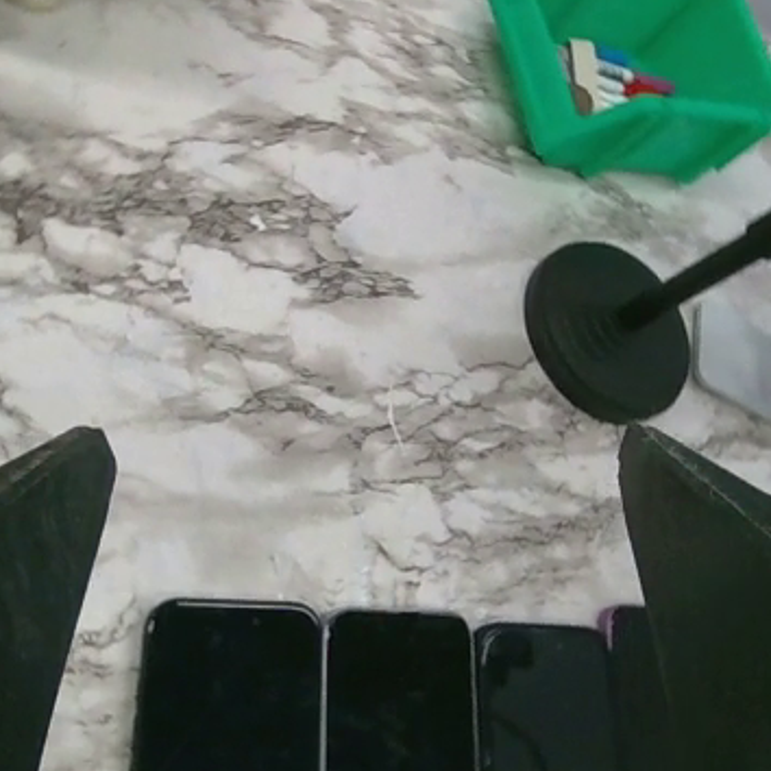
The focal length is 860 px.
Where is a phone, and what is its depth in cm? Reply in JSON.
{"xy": [225, 752], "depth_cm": 31.6}
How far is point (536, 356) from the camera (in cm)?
47.3
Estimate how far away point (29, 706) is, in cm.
11.6
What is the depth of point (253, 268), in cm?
41.1
